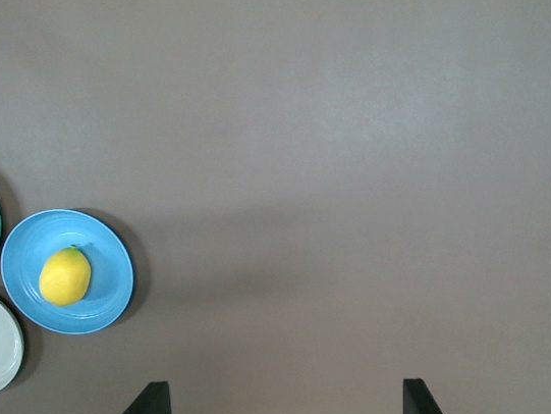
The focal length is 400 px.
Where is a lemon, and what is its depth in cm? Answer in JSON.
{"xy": [64, 276], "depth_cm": 55.4}
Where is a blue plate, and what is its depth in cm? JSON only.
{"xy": [106, 291], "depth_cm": 61.0}
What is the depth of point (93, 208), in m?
0.596
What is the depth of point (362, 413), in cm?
67.0
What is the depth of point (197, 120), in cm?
56.9
